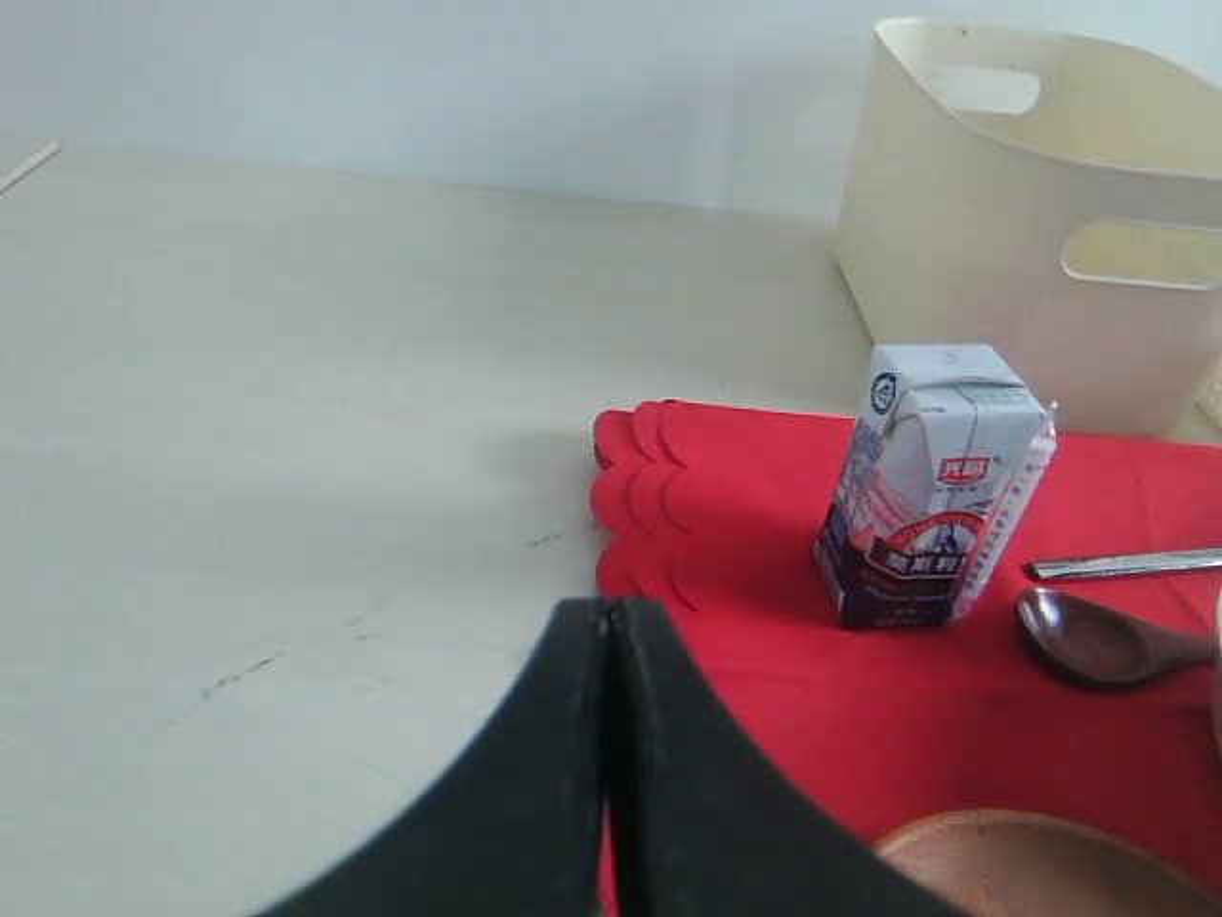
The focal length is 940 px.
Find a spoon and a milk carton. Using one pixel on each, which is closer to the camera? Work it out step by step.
Spoon: pixel (1104, 648), depth ≈ 34.9 cm
Milk carton: pixel (951, 444), depth ≈ 29.5 cm
Compare the depths: 29.5 < 34.9
Answer: milk carton
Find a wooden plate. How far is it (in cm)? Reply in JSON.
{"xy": [999, 864], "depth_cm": 27.6}
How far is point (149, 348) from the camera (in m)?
0.477
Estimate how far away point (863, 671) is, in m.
0.334
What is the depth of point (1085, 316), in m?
0.423
